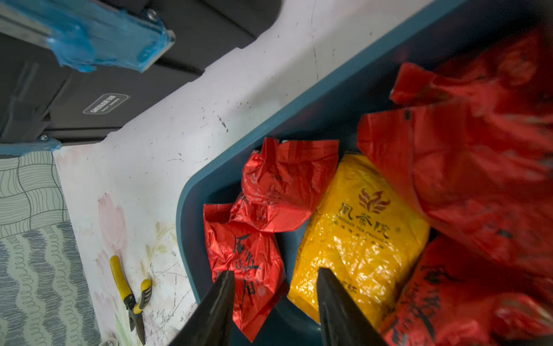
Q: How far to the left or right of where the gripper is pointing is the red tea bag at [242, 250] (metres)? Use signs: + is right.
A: -0.025
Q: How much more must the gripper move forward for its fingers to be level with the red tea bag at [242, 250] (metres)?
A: 0.045
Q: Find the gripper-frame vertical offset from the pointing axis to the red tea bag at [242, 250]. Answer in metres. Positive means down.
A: 0.031
